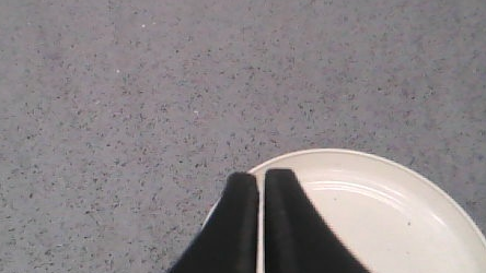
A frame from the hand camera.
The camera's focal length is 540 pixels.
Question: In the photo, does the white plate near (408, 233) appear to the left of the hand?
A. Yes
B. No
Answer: B

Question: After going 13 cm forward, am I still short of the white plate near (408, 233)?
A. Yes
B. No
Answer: A

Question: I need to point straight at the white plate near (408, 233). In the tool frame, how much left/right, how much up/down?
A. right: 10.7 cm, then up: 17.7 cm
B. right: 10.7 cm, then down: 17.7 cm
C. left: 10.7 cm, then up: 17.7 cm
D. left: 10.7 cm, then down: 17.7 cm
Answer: B

